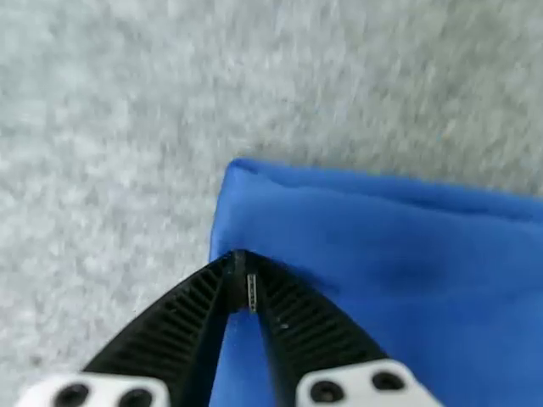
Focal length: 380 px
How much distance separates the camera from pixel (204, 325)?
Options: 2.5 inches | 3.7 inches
3.7 inches
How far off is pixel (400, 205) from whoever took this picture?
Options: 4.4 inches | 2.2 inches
4.4 inches
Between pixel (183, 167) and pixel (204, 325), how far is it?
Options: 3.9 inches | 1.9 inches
1.9 inches
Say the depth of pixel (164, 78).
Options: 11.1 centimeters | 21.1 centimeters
11.1 centimeters
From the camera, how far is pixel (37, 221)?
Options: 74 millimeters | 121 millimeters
121 millimeters
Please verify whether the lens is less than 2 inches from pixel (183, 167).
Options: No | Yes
No
